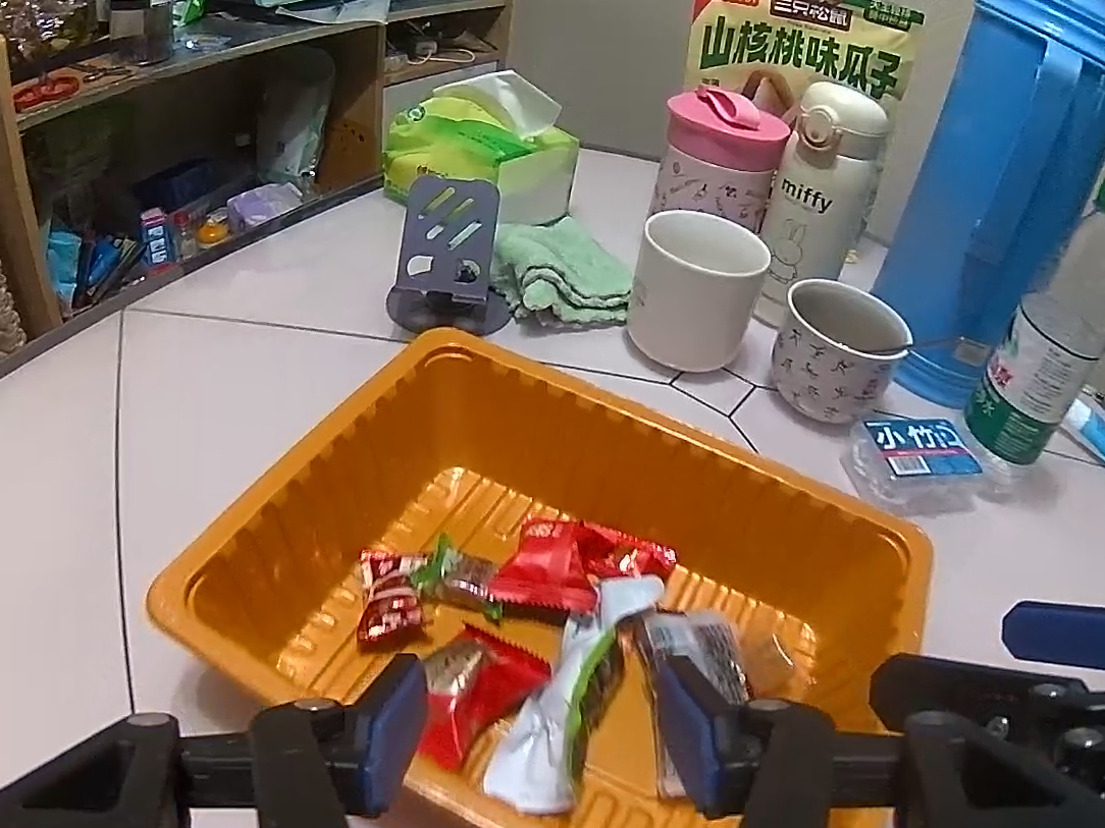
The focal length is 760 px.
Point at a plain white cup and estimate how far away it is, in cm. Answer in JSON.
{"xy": [697, 275], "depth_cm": 43.7}
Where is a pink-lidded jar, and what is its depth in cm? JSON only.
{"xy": [726, 147], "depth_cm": 48.7}
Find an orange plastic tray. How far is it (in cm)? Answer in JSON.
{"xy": [465, 436], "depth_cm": 40.1}
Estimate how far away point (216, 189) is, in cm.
111.5
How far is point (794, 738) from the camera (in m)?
0.091
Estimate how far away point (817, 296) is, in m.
0.480
